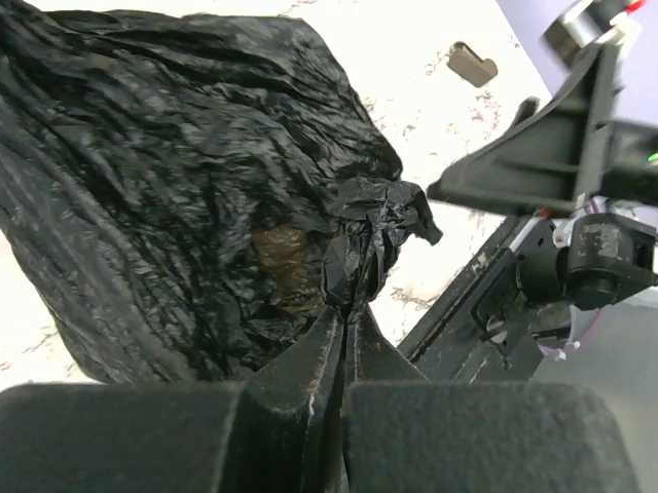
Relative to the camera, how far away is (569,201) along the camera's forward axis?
0.823 feet

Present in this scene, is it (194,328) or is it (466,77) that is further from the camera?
(466,77)

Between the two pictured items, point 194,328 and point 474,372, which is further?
point 474,372

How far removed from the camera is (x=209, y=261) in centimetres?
30.9

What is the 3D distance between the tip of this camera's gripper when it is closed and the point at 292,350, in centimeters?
5.4

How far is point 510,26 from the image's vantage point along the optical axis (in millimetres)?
645

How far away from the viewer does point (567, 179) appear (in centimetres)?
25.6

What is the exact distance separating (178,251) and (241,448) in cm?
28.3

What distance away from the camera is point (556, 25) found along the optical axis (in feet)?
1.012

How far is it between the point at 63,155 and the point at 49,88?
43 millimetres

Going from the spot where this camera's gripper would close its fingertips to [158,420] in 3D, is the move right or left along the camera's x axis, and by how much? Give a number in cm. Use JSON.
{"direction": "left", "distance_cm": 1.9}

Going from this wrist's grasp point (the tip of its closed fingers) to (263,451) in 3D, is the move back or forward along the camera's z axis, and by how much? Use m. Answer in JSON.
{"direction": "back", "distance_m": 0.108}

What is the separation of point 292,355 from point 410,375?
2.6 centimetres

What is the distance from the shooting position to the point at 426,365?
436 mm

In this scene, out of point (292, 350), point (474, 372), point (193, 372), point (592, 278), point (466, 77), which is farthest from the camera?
point (466, 77)

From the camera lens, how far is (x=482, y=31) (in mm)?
592

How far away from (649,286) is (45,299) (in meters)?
0.482

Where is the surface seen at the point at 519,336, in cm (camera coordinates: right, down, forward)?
(22.3, 10.5, 49.8)

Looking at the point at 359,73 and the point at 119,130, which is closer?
the point at 119,130

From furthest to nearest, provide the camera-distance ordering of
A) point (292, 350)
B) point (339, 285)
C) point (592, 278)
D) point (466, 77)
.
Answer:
point (466, 77)
point (592, 278)
point (339, 285)
point (292, 350)

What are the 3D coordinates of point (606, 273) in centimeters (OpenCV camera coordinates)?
(26.0, 2.6, 39.3)

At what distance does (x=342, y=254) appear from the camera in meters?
0.127

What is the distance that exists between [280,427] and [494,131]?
58.4cm

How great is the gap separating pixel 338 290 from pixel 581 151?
0.681ft

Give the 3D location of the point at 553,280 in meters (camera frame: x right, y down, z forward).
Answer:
(0.246, 0.038, 0.464)

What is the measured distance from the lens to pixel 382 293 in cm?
42.9

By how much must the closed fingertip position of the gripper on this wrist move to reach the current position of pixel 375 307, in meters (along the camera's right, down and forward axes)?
(0.038, 0.038, 0.272)
